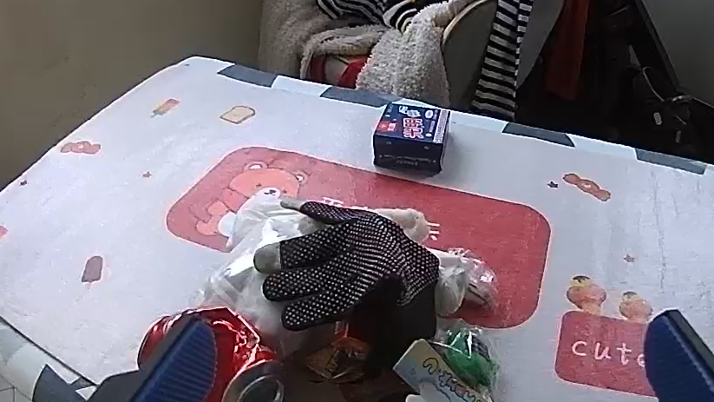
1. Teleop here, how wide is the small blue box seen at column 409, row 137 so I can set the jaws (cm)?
8 cm.
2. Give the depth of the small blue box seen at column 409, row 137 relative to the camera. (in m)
0.59 m.
